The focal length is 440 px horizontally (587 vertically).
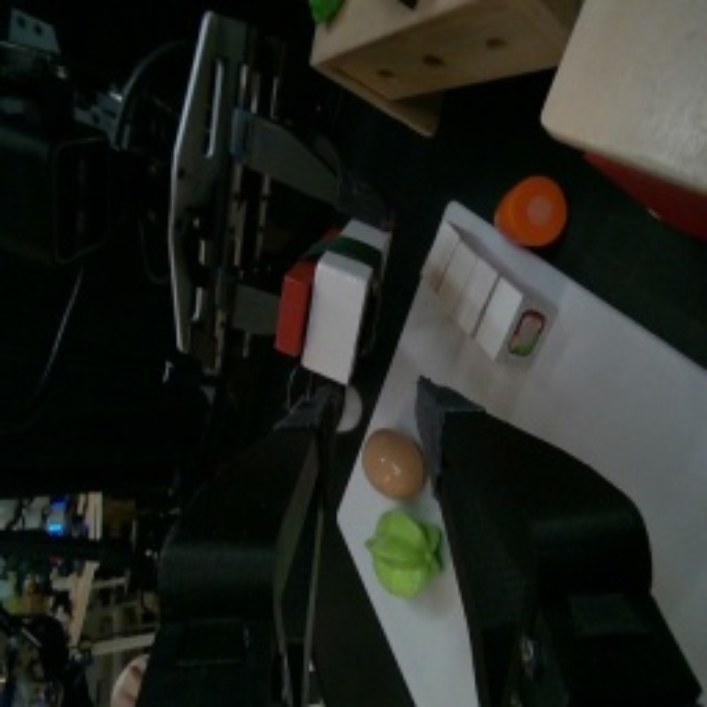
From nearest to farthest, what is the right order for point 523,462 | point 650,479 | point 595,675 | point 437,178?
point 595,675 < point 523,462 < point 650,479 < point 437,178

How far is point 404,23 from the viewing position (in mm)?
254

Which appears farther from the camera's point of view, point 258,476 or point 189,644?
point 258,476

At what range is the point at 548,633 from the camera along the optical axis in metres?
0.069

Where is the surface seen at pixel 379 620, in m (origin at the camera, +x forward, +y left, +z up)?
(0.389, -0.024, -0.179)

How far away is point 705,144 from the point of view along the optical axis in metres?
0.134

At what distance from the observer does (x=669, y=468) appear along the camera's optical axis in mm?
215

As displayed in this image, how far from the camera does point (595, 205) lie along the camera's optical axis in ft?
0.876

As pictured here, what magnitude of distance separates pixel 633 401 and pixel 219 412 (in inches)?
29.84

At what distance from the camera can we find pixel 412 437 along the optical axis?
0.383 meters

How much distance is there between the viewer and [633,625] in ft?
0.224

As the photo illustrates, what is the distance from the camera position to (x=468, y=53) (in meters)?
0.264

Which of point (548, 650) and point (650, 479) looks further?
point (650, 479)

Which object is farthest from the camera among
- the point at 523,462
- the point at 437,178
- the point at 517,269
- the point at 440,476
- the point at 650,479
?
the point at 437,178

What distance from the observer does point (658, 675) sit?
0.208 ft

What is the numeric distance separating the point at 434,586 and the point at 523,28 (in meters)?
0.287

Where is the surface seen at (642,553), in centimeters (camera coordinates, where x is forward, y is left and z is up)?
(7.1, -4.8, -2.5)

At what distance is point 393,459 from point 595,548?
0.288 meters

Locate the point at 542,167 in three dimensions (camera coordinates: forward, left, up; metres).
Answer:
(0.303, -0.134, 0.099)

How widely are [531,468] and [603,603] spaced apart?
0.022 m

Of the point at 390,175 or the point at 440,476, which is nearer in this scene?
the point at 440,476

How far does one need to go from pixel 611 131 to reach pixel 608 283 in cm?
11.3

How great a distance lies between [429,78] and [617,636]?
0.310 m
